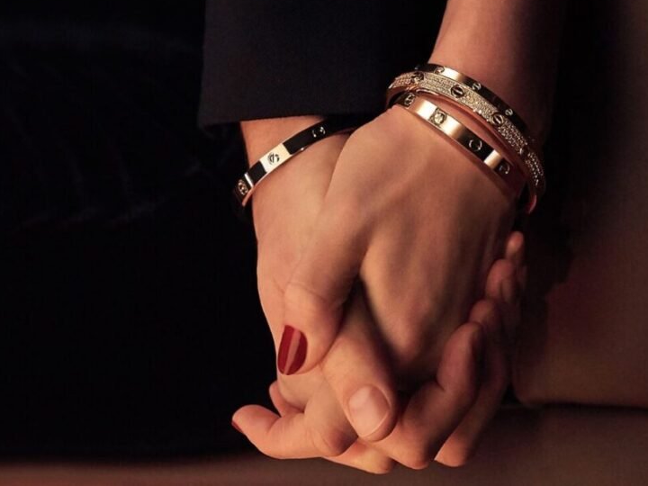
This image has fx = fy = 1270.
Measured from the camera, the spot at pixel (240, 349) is 56.1 cm away.
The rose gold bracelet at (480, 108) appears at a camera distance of 47.0 cm.
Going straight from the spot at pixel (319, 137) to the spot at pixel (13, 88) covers 18.1 cm.
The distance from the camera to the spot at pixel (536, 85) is 49.5 cm.
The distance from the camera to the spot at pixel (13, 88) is 59.7 cm.
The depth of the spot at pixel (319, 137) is 50.0 cm.
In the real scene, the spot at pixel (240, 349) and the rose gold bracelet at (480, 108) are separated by 16.8 cm, point to point.
